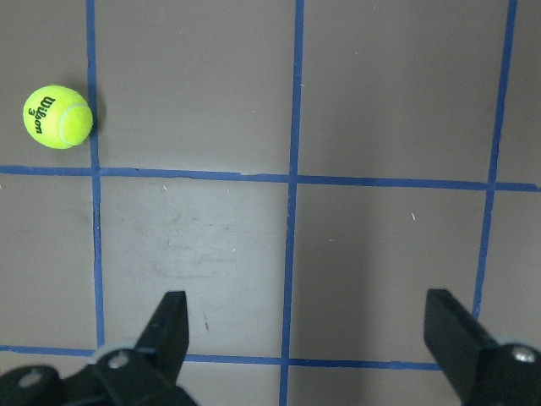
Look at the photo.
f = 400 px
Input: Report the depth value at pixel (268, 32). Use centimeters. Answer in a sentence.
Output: The camera is separated from pixel (268, 32) by 45.6 cm.
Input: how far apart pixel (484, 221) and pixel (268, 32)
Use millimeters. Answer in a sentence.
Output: As the crow flies, pixel (484, 221) to pixel (268, 32) is 347 mm.
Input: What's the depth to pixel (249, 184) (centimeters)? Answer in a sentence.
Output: Pixel (249, 184) sits 48.3 cm from the camera.
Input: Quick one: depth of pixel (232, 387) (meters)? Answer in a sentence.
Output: In this image, the depth of pixel (232, 387) is roughly 0.523 m.
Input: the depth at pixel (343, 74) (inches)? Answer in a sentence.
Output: In camera coordinates, pixel (343, 74) has a depth of 18.2 in.
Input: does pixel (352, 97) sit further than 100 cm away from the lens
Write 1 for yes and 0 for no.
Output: 0
